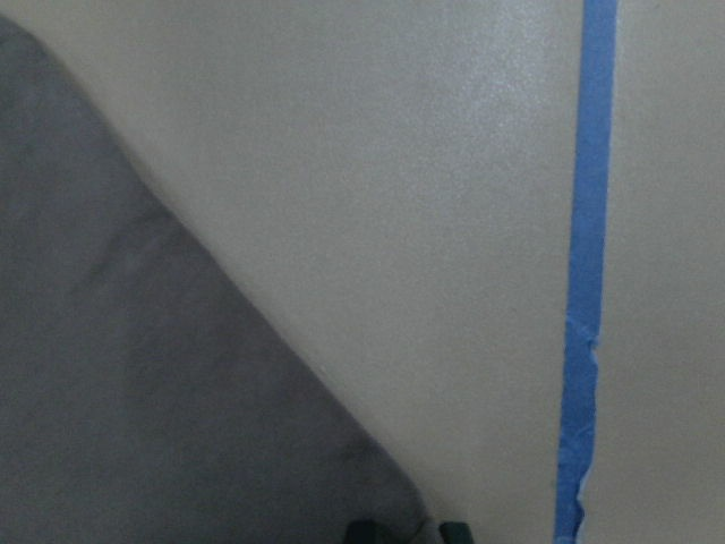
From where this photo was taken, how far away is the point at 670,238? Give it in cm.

Its depth is about 15.7 centimetres.

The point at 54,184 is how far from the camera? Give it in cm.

That's 16.6 centimetres.

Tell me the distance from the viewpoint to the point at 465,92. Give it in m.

Looks like 0.163 metres.

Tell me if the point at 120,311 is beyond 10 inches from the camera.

no

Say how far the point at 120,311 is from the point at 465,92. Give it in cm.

My estimate is 12.6 centimetres.

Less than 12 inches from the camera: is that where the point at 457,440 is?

yes

